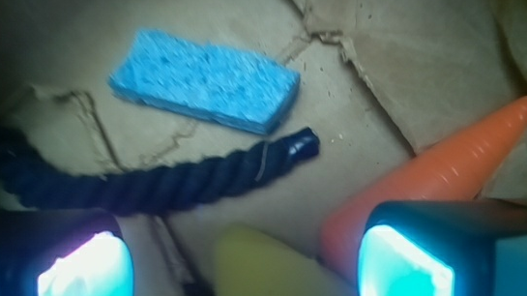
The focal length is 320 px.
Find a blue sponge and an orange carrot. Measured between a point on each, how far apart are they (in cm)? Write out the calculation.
Blue sponge: pixel (224, 85), depth: about 11.9 cm
Orange carrot: pixel (453, 170), depth: about 11.0 cm
Offset across the image: about 8.7 cm
Depth offset = 11.9 - 11.0 = 0.9 cm
Straight-line distance = sqrt(offset across the image^2 + depth offset^2) = sqrt(8.7^2 + 0.9^2) = 8.7 cm
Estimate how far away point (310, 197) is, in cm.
13.3
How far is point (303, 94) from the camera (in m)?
0.14
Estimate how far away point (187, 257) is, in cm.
13.1
